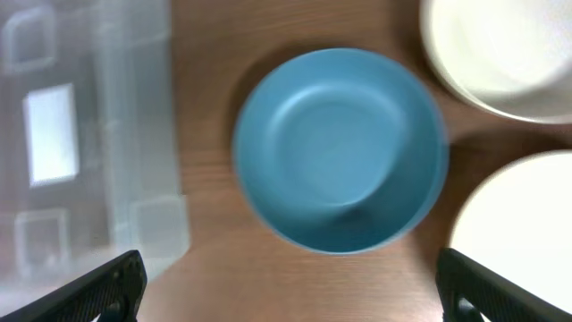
**Determine the physical width of the blue bowl. No need to be exact. Reply in plain English.**
About 0.20 m.

**Quick one: depth of the container seen at (94, 205)? No need to be exact. Reply in plain English.**
It's roughly 0.37 m from the lens.

**What is the depth value of the blue bowl? No need to be exact. Reply in plain English.**
It's roughly 0.33 m from the lens.

